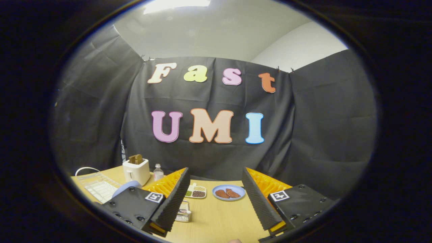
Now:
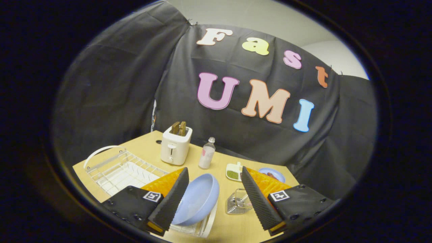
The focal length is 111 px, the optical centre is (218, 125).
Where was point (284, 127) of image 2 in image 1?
[236, 144]
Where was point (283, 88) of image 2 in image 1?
[224, 109]
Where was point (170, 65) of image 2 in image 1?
[129, 106]
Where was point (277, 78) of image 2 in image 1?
[218, 101]
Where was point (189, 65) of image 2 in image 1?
[143, 105]
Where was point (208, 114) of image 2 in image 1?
[165, 147]
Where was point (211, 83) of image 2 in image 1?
[161, 120]
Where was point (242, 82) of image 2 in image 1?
[185, 114]
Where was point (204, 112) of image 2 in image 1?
[161, 145]
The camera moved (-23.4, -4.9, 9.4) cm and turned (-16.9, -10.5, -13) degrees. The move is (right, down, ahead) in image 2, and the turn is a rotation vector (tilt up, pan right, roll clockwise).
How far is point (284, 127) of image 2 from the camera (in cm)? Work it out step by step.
Match in image 1: (236, 144)
Lens distortion: too large to triangulate
Depth by eye: about 77.8 cm
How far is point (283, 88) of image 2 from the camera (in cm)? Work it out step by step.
Match in image 1: (224, 109)
Lens distortion: too large to triangulate
Depth by eye: about 73.3 cm
